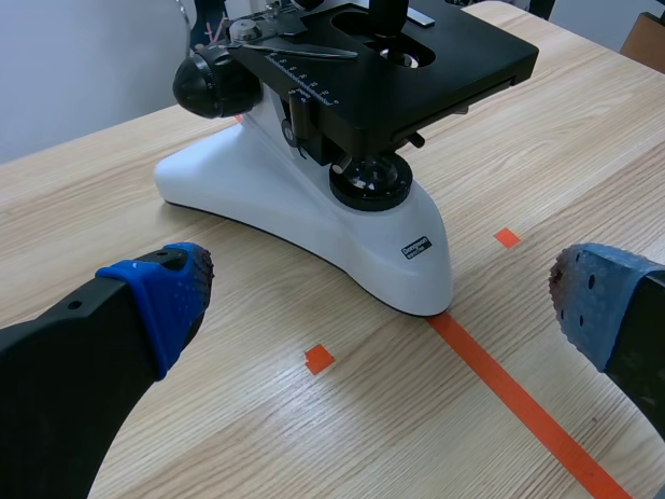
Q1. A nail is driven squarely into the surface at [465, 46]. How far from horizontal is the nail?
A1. Approximately 88 degrees

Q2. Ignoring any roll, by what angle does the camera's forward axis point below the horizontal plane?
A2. Approximately 50 degrees

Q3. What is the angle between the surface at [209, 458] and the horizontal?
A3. Approximately 0 degrees

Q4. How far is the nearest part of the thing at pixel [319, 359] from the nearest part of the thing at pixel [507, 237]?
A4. Approximately 20cm

